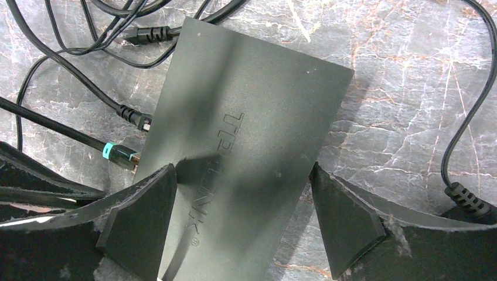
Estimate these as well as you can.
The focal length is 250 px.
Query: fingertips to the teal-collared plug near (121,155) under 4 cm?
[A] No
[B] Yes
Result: A
